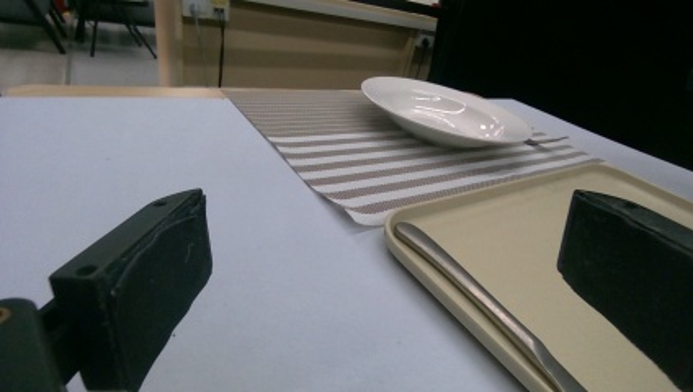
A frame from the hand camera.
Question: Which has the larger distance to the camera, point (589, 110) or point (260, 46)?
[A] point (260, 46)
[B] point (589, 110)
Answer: [A] point (260, 46)

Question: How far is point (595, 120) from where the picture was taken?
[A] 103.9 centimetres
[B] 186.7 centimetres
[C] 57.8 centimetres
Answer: [A] 103.9 centimetres

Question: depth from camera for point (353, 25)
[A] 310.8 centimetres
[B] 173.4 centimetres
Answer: [B] 173.4 centimetres

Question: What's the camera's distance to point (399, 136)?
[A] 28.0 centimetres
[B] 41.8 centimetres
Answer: [B] 41.8 centimetres

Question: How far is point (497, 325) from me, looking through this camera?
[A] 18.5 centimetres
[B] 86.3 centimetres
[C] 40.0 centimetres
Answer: [A] 18.5 centimetres

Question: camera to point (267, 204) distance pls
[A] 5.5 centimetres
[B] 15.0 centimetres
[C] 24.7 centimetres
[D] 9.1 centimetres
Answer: [C] 24.7 centimetres

